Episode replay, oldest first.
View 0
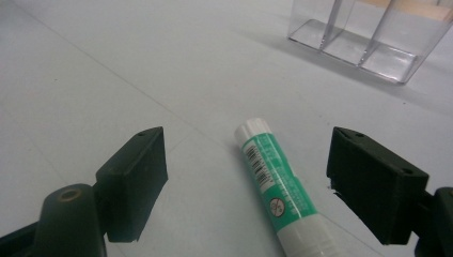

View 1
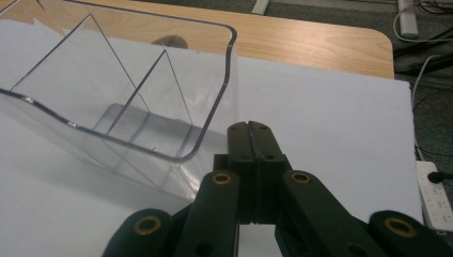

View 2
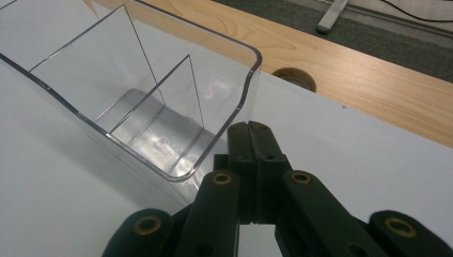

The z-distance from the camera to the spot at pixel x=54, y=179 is 17 cm.
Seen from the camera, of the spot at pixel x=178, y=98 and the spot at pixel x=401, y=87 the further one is the spot at pixel x=401, y=87.
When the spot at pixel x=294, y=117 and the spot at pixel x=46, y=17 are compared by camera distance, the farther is the spot at pixel x=46, y=17.
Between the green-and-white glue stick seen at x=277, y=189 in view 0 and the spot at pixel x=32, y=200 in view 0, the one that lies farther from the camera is the spot at pixel x=32, y=200 in view 0.
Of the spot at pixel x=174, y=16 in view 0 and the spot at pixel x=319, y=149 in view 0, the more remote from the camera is the spot at pixel x=174, y=16 in view 0.
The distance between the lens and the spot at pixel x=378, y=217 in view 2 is 6 cm.
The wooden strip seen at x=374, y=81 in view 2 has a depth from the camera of 24 cm.
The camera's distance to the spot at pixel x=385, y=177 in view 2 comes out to 17 cm.
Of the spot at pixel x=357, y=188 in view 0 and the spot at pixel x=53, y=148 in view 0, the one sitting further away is the spot at pixel x=53, y=148 in view 0.
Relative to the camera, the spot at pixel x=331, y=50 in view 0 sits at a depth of 24 cm.
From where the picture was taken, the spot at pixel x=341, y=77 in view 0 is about 22 cm away.
